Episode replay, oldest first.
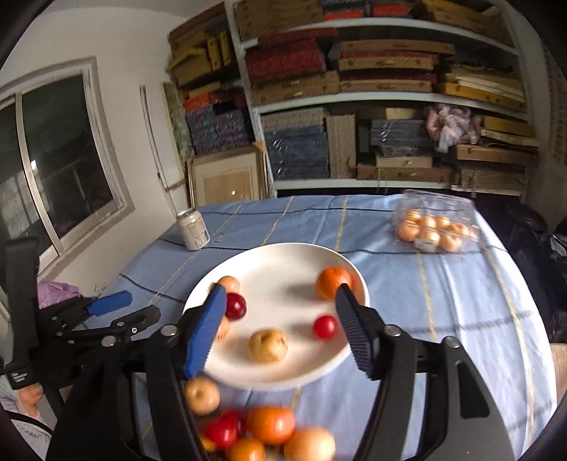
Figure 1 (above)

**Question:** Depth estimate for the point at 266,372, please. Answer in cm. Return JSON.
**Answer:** {"value_cm": 21.0}

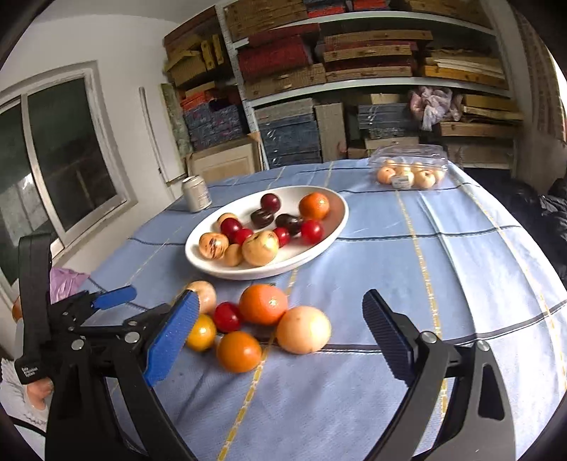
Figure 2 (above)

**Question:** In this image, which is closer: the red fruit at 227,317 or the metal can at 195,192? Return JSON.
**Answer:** {"value": "red fruit"}

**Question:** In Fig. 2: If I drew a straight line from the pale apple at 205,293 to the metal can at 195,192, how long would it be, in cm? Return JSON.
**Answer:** {"value_cm": 36.6}

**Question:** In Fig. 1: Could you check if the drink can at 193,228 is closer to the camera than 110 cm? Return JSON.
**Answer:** {"value": true}

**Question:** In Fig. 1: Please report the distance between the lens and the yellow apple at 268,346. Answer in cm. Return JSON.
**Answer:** {"value_cm": 20.8}

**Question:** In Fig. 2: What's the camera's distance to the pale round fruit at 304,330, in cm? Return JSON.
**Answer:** {"value_cm": 16.5}

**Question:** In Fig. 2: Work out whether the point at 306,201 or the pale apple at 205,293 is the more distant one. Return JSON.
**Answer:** {"value": "point at 306,201"}

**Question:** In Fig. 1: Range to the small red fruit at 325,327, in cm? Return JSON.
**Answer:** {"value_cm": 23.0}

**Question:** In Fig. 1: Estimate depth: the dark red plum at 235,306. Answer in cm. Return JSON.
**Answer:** {"value_cm": 27.8}

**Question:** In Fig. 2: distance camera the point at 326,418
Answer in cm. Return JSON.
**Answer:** {"value_cm": 11.5}

